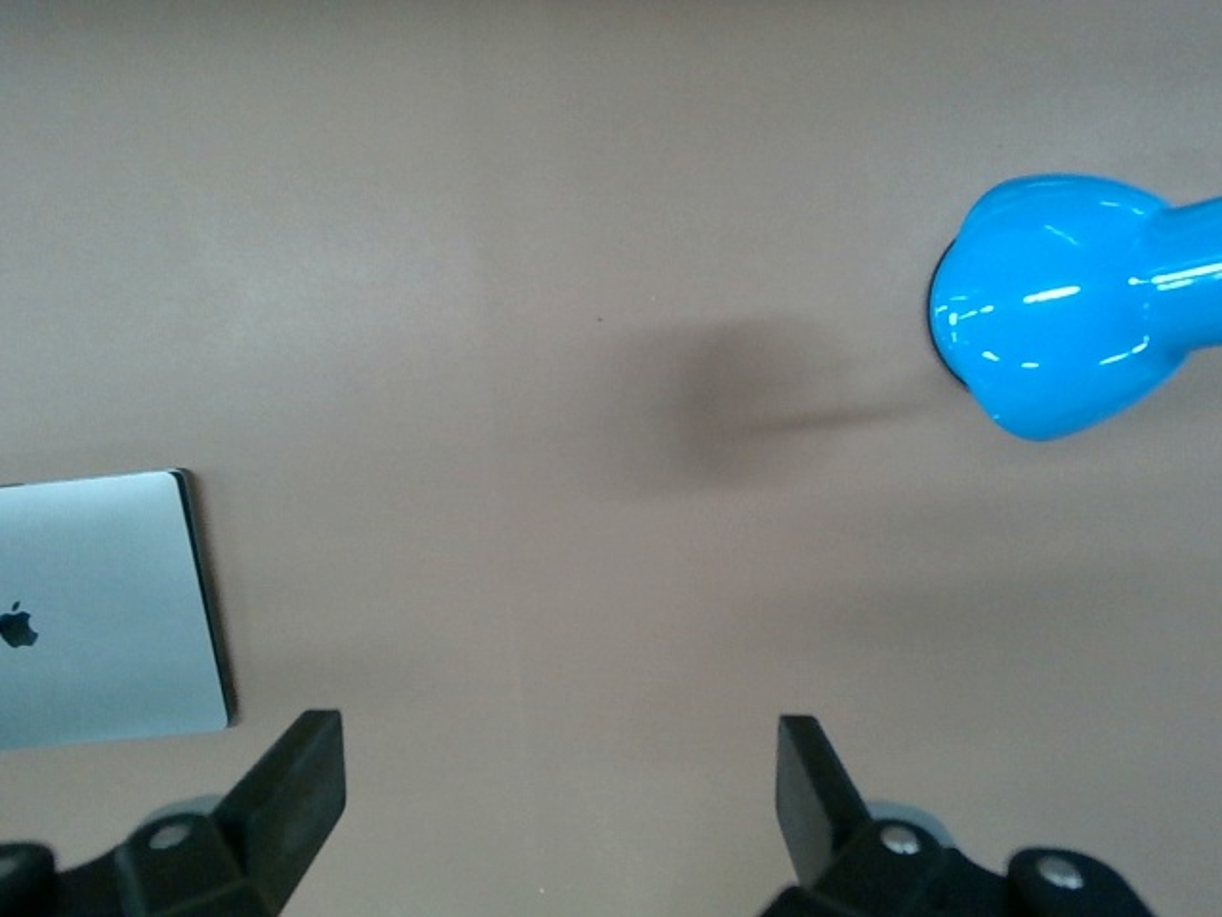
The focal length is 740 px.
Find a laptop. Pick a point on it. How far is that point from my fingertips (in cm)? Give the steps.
Where the fingertips would meet: at (567, 730), depth: about 16.4 cm
Laptop: at (111, 654), depth: about 57.7 cm
Ahead = object depth - fingertip depth = 57.7 - 16.4 = 41.3 cm
Right of the fingertips: about -38.7 cm
Down from the fingertips: about 9.2 cm
Total distance = sqrt(ahead^2 + right^2 + down^2) = sqrt(41.3^2 + (-38.7)^2 + 9.2^2) = 57.3 cm
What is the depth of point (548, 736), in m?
0.588
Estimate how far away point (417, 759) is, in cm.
59.3
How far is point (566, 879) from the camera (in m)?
0.604
